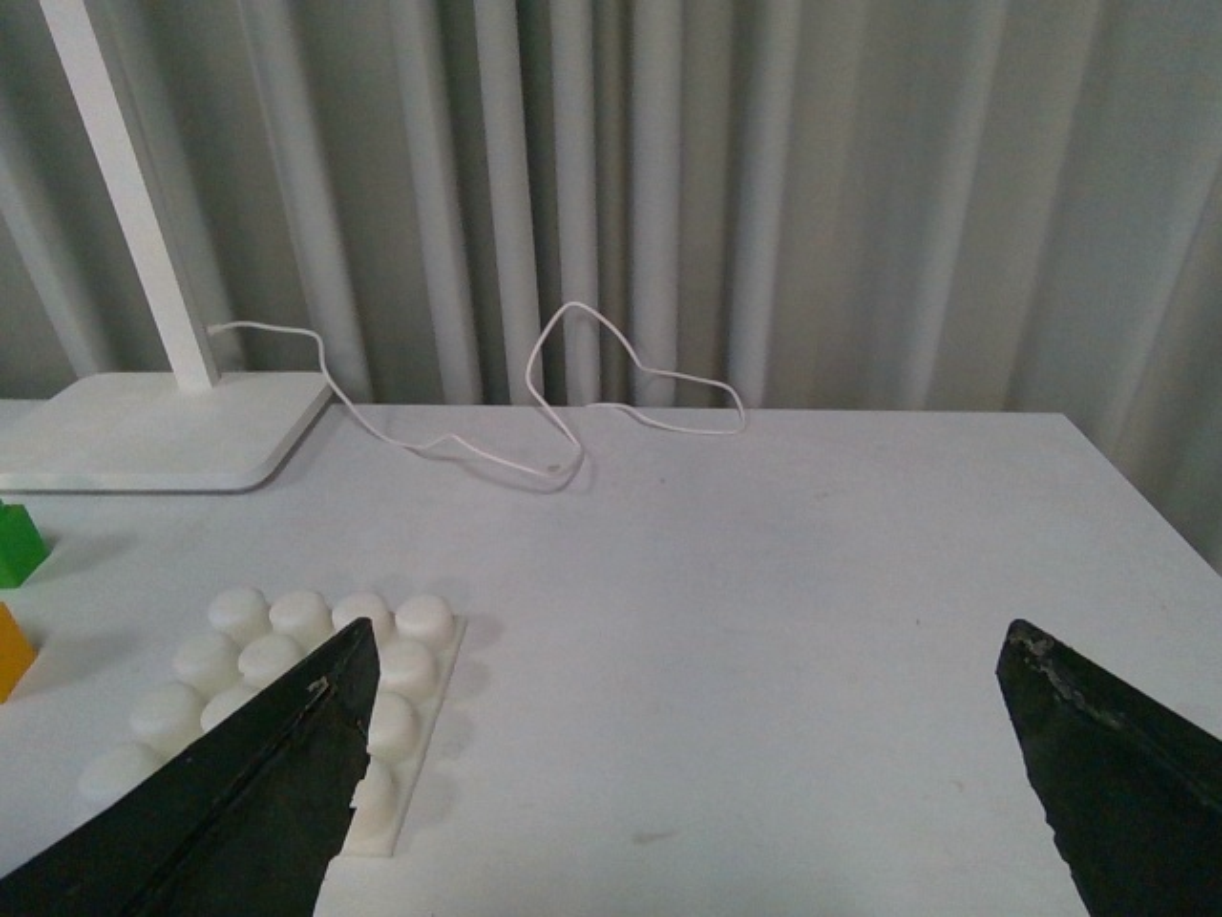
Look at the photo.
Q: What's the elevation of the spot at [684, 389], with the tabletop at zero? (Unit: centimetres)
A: 0.0 cm.
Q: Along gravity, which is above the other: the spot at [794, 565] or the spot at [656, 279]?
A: The spot at [656, 279].
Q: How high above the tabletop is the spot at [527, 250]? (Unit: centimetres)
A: 11.6 cm.
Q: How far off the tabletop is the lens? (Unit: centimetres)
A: 26.9 cm.
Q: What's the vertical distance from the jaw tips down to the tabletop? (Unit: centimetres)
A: 19.8 cm.
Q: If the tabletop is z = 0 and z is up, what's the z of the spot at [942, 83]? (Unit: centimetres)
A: 22.5 cm.
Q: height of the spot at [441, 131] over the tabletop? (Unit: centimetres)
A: 19.8 cm.
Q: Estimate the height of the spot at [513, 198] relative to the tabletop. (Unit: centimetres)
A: 15.4 cm.
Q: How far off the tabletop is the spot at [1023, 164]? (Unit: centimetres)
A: 17.3 cm.
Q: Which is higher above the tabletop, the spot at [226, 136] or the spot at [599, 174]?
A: The spot at [226, 136].
